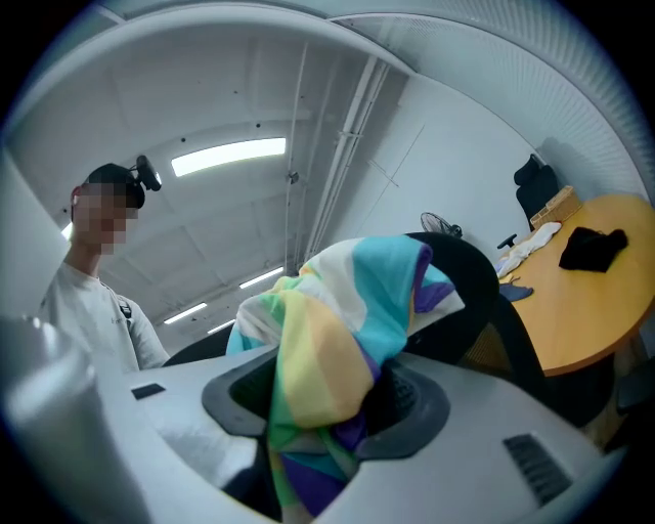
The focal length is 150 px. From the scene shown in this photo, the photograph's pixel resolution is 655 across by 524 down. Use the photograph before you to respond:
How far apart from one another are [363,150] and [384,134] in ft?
1.437

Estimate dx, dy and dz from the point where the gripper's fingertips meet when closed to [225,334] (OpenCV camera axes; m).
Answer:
(-0.092, 0.012, 0.021)

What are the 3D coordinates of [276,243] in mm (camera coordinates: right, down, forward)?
(-1415, -671, 4170)

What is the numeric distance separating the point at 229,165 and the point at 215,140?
504mm

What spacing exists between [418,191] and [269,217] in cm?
295.9

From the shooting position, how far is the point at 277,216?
3428 mm

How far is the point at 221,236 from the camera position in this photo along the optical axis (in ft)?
9.541

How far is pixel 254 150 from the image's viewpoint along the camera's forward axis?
1.299 meters

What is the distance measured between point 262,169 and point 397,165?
2183 mm

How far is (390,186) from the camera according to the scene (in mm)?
1964

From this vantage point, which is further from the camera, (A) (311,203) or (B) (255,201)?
(A) (311,203)

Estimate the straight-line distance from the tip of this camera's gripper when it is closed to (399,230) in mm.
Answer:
2368

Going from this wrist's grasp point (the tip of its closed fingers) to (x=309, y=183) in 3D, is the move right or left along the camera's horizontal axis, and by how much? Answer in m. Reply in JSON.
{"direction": "left", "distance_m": 0.368}

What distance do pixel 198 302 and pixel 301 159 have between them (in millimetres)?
4696

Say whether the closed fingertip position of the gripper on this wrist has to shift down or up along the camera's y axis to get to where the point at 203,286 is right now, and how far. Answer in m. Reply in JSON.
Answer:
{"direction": "down", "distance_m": 0.474}

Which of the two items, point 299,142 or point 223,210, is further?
point 223,210

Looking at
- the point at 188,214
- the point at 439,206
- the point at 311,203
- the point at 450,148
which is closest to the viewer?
the point at 450,148

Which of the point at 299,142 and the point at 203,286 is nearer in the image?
the point at 299,142

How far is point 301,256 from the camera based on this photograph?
4810 millimetres

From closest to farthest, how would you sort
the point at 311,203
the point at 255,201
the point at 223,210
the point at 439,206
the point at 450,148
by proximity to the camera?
1. the point at 450,148
2. the point at 439,206
3. the point at 223,210
4. the point at 255,201
5. the point at 311,203

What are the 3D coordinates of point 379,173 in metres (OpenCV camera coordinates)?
(0.759, -1.377, 2.009)

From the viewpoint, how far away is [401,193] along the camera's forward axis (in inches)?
73.54

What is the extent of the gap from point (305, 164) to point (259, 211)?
134.9 centimetres

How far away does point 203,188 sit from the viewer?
6.349ft

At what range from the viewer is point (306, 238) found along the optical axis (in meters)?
4.186

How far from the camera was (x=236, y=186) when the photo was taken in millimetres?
2305

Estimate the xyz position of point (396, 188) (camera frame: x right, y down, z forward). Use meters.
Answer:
(0.954, -1.083, 1.901)
